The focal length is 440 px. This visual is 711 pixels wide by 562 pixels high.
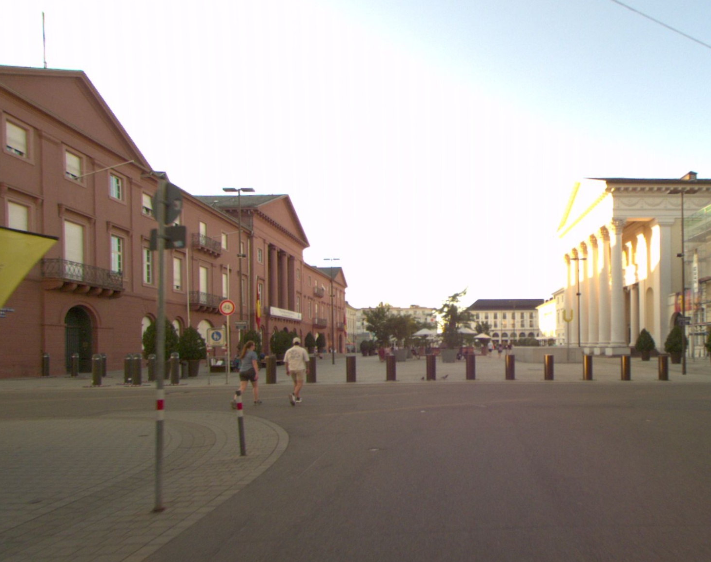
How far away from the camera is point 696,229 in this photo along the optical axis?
3477 centimetres

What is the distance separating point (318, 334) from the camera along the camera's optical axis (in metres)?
77.8

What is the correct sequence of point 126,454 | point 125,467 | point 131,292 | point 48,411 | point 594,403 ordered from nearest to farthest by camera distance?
point 125,467 < point 126,454 < point 594,403 < point 48,411 < point 131,292

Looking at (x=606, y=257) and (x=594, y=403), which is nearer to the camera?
(x=594, y=403)

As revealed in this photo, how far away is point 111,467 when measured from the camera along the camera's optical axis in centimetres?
703

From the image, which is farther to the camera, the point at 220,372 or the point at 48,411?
the point at 220,372

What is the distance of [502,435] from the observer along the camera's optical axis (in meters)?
7.36

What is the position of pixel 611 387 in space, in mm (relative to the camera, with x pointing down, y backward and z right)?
(3665, -13767, 9012)

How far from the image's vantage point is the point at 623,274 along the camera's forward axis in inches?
1720

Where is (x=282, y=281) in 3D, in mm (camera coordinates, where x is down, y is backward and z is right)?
(483, -63687, -8682)

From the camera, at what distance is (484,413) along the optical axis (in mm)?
9706

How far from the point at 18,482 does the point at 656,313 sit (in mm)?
52309

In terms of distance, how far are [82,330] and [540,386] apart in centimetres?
2786

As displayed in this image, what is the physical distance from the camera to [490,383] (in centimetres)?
1585

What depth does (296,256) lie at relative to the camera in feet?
220

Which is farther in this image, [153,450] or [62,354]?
[62,354]

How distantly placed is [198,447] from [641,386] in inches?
558

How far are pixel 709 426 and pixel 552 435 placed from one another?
371 centimetres

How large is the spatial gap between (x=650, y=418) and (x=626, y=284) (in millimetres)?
52654

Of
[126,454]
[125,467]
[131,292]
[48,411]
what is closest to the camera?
[125,467]

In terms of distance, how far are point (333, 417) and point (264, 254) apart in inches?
1882

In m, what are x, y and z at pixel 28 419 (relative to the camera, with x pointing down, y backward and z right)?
(3.54, -12.82, -7.74)

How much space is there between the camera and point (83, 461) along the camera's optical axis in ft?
24.6
